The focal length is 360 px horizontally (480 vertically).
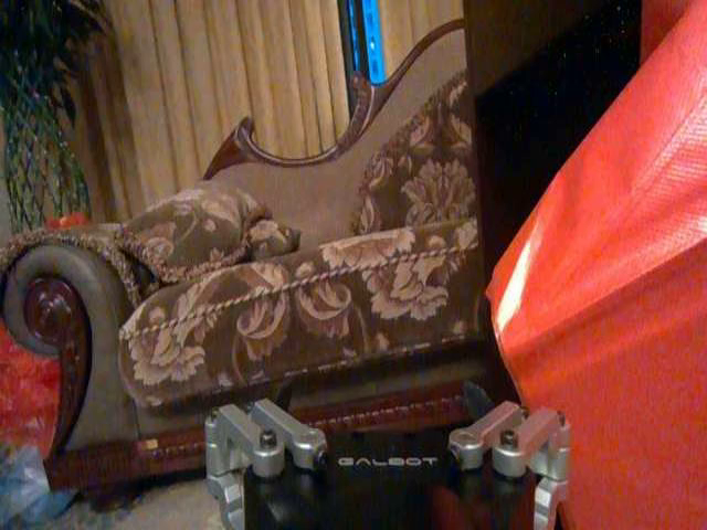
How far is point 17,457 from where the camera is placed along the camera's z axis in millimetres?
1044

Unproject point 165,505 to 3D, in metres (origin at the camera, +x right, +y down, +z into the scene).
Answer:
(-0.553, 0.506, 1.024)

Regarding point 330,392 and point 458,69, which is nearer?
point 330,392

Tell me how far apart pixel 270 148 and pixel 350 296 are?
176.6 cm

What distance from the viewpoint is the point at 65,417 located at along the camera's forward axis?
977mm

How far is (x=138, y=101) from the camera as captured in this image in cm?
236.9

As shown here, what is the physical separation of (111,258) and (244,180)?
881mm

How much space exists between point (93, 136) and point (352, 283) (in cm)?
240.8

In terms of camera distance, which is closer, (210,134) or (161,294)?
(161,294)

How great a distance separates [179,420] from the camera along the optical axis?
38.98 inches

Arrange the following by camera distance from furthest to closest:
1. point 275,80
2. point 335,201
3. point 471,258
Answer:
point 275,80, point 335,201, point 471,258

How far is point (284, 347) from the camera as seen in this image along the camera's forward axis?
0.87 metres

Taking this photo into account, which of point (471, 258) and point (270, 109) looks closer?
point (471, 258)

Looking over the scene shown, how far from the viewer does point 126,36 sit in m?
2.31

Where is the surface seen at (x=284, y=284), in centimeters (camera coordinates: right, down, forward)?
(-17.9, 2.5, 88.4)

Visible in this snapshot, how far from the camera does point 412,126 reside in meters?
1.54

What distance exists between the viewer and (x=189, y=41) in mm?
2339

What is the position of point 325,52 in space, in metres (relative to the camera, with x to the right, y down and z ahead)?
(-0.207, -1.060, 2.322)

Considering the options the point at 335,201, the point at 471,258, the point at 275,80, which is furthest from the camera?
the point at 275,80

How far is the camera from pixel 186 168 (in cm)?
245.7

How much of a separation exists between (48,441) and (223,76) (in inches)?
74.25

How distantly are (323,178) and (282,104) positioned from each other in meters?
0.85

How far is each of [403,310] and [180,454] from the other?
690 mm
